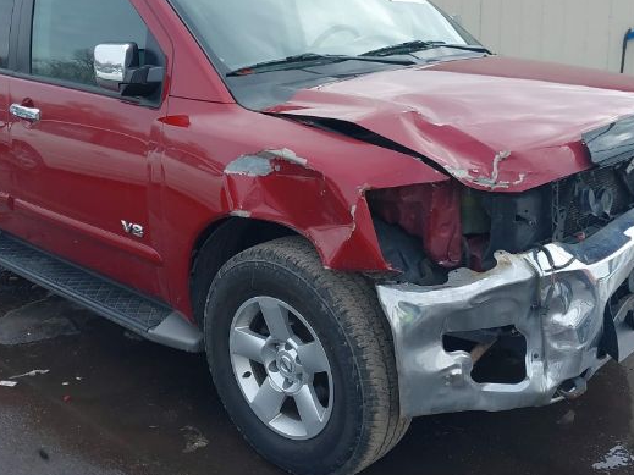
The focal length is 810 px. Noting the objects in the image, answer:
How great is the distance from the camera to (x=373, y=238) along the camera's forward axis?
8.26ft

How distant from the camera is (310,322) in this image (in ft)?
9.04

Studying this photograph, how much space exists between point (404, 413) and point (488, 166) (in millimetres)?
839

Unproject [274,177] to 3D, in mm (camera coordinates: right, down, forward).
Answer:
(-143, -201, 2703)

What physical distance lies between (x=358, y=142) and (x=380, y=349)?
2.22 ft

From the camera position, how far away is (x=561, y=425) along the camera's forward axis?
3401 mm

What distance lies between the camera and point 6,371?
3.89 meters

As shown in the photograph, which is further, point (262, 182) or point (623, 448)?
point (623, 448)

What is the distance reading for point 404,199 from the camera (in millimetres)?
2673

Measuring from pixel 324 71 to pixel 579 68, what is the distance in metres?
1.26

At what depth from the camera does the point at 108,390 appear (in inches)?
146

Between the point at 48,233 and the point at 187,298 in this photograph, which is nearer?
the point at 187,298

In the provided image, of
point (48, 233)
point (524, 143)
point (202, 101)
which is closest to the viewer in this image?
point (524, 143)

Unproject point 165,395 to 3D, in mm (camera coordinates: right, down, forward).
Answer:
(-682, 707, 3652)

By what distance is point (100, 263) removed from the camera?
146 inches

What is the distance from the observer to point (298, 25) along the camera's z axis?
3528 mm

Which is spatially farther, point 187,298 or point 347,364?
point 187,298

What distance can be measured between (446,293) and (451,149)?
45 cm

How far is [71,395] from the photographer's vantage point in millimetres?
3668

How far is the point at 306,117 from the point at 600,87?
1.28m

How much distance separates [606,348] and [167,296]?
67.1 inches

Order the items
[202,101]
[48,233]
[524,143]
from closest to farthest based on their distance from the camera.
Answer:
[524,143] → [202,101] → [48,233]

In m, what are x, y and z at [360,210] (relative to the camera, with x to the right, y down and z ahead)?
(0.13, -0.08, 2.51)
